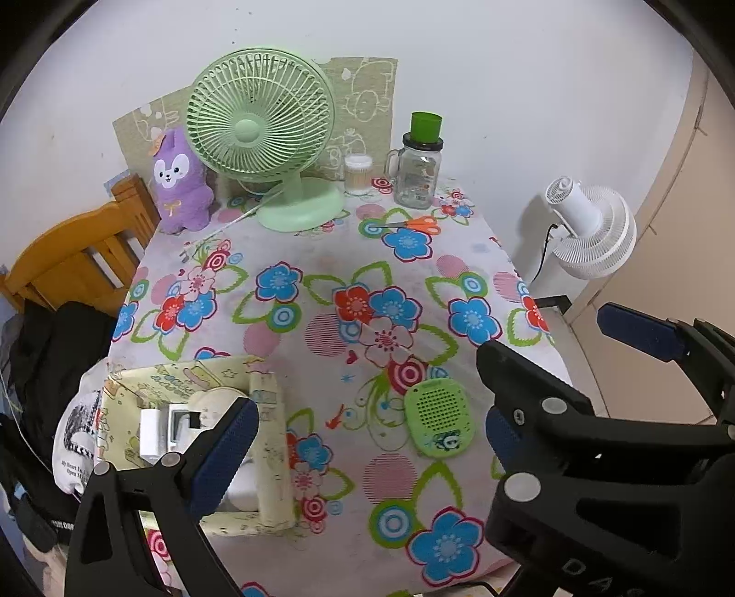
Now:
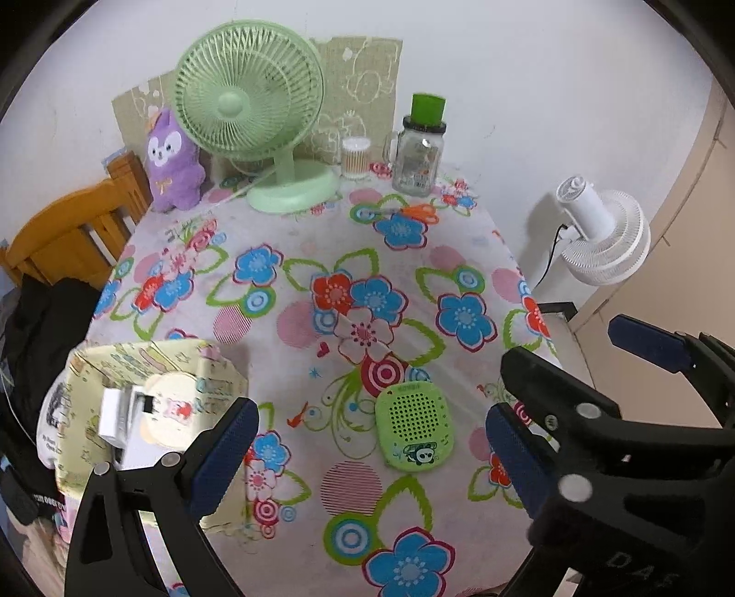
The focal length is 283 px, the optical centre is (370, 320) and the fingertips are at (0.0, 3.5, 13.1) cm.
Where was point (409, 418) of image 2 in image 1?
[434, 411]
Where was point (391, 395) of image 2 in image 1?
[416, 392]
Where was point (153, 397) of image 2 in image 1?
[199, 412]
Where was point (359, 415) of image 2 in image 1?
[390, 412]
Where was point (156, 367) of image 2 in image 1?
[199, 384]
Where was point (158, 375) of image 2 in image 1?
[201, 392]
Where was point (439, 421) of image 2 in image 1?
[460, 411]
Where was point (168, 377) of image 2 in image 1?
[213, 393]
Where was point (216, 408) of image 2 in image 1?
[270, 416]
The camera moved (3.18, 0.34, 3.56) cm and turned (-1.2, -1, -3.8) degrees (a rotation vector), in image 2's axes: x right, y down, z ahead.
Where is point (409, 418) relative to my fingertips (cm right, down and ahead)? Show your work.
Same point in image 1: (434, 411)
Lens distortion: too large to triangulate
Depth ≈ 26.0 cm
Right of the camera ≈ 3.8 cm
Down from the camera ≈ 9.5 cm
Offset = (right, down, depth) − fingertips = (3.8, 9.5, 26.0) − (0.0, 3.5, 13.1) = (3.8, 6.0, 12.9) cm
If I closed now, would that point be between the fingertips? no
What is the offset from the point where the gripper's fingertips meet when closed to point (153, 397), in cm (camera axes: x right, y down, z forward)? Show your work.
Same point in image 1: (199, 412)
Lens distortion: too large to triangulate
Depth ≈ 19.7 cm
Right of the camera ≈ -20.0 cm
Down from the camera ≈ 7.0 cm
Offset = (right, down, depth) − fingertips = (-20.0, 7.0, 19.7) − (0.0, 3.5, 13.1) = (-20.0, 3.5, 6.6) cm
If I closed now, would that point be between the fingertips? no
